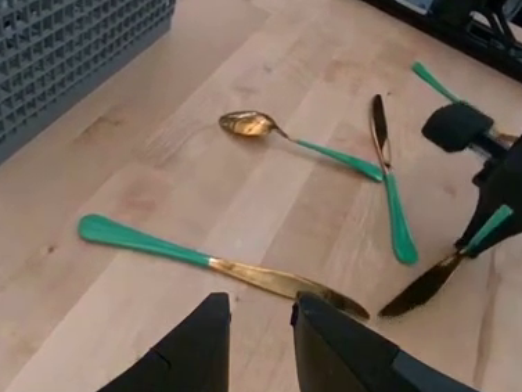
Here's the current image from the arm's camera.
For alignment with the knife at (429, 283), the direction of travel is right.
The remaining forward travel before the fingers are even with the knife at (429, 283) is 24 cm.
